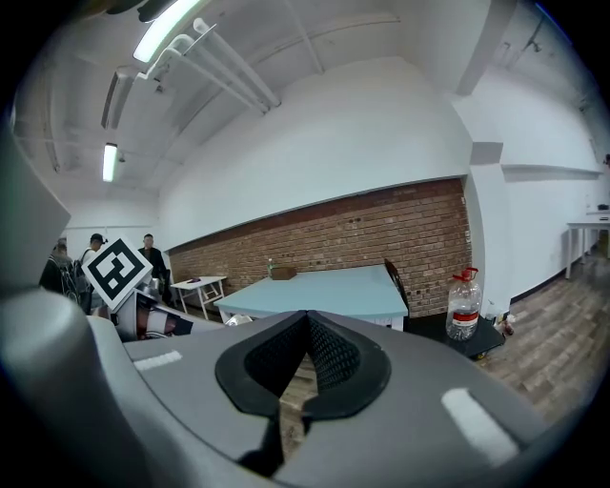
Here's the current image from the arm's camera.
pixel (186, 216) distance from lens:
2170 millimetres
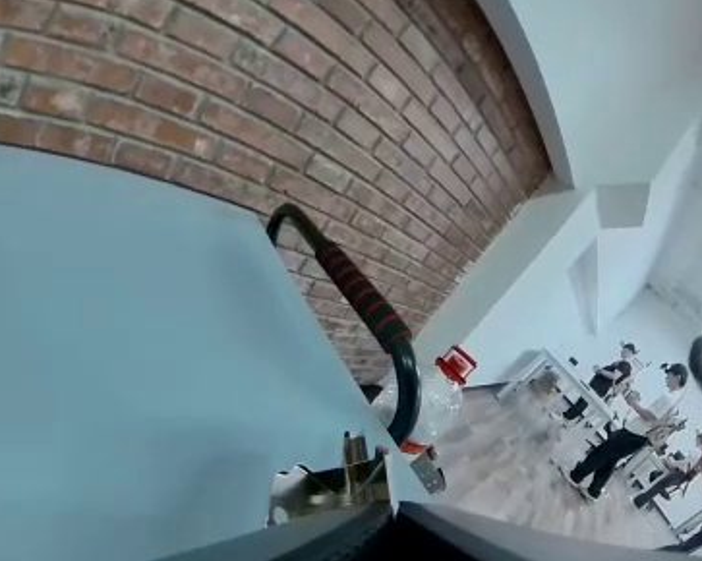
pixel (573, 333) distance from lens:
3128 millimetres
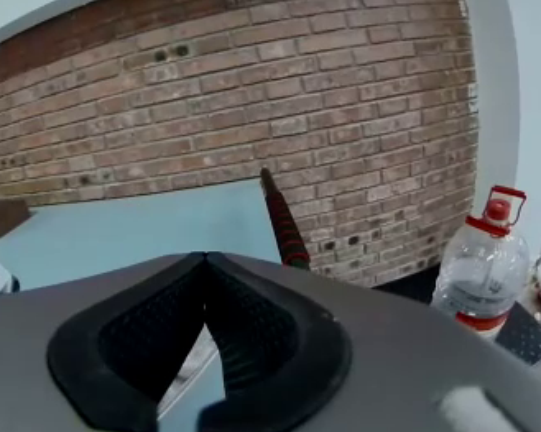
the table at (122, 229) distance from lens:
586 millimetres
